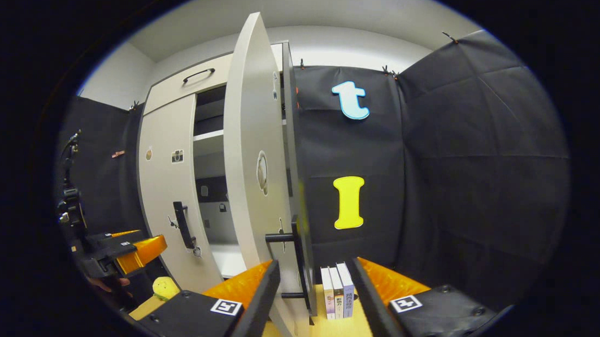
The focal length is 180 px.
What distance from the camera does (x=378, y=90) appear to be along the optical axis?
96.1cm

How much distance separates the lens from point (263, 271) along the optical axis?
0.112 m

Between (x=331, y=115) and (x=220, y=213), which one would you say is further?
(x=331, y=115)

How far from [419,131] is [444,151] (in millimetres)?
227

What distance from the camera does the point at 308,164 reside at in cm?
91.8

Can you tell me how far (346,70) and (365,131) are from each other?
1.726 ft

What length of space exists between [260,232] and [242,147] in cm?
9.1

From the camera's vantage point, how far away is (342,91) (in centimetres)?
93.6

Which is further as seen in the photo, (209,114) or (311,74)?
(311,74)

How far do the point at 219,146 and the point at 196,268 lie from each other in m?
0.480

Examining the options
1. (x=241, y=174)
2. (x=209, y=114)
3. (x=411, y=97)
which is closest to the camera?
(x=241, y=174)

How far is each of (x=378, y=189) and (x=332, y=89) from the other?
728 mm

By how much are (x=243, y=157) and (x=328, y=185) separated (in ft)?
2.644

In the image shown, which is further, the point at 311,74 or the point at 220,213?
the point at 311,74

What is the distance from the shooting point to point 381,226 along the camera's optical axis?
0.905 m

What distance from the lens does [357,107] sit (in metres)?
0.929

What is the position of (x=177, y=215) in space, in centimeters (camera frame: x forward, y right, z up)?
(35.5, -32.3, -12.8)

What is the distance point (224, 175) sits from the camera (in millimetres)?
725

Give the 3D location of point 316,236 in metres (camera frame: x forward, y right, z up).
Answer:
(0.898, 0.087, -0.430)

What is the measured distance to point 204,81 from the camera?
0.409m

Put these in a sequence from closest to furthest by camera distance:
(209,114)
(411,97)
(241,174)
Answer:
1. (241,174)
2. (209,114)
3. (411,97)

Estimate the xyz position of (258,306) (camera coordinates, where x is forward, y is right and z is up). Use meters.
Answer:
(0.063, -0.025, -0.083)

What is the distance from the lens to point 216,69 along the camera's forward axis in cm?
41.0
